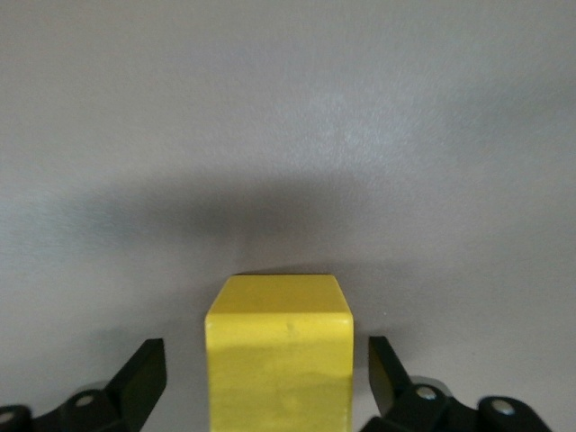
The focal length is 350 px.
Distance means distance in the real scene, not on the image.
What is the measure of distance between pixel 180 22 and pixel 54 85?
61 millimetres

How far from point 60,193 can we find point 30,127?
3.1 cm

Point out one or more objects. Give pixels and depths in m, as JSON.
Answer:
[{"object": "cube", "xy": [278, 356], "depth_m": 0.117}]

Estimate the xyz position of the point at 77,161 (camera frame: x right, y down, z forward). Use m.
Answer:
(-0.094, -0.025, 0.153)

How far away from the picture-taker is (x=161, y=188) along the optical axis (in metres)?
0.155

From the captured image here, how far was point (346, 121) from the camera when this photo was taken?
5.97 inches

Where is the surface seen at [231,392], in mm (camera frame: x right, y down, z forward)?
(-20, 60, 119)

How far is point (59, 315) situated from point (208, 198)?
90 mm

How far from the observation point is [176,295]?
0.160m

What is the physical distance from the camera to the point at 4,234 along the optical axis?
6.16 inches

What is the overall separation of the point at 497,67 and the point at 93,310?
211mm

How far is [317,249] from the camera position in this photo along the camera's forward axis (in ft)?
0.519

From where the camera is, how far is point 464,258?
0.159 meters

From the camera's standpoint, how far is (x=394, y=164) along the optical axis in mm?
154

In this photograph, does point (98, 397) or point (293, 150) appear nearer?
point (98, 397)

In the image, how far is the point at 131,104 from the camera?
0.150 meters

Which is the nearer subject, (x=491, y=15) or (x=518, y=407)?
(x=518, y=407)
